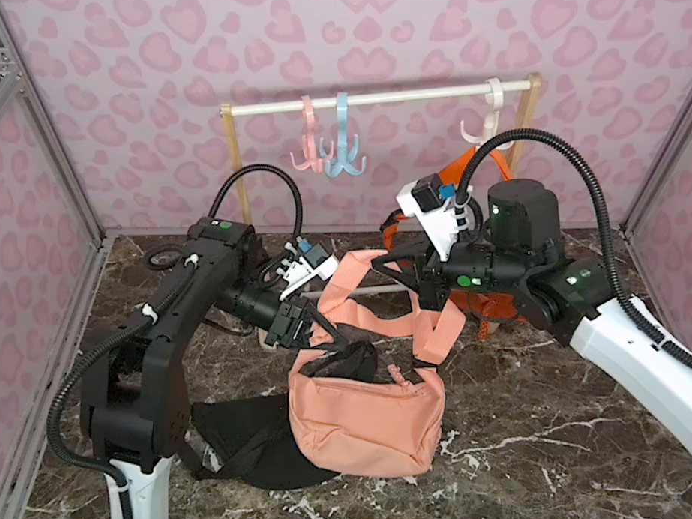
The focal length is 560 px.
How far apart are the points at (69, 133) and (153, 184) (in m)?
0.180
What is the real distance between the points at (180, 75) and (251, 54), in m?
0.134
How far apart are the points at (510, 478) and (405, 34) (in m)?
0.749
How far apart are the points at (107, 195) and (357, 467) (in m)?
0.776
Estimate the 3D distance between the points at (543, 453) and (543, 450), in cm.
0.5
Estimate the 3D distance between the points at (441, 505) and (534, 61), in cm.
76.0
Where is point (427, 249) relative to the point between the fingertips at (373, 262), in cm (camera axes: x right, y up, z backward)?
5.8, 1.3, 7.0
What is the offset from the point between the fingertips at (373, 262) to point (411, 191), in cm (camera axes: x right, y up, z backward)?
3.4, 7.5, 10.1
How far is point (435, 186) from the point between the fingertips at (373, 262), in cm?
14.5
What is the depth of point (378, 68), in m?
0.986
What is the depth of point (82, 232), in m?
1.228
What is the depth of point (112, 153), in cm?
111.5
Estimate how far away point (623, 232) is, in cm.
124.5
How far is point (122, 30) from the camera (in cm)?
93.5
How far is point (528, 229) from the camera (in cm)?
56.3
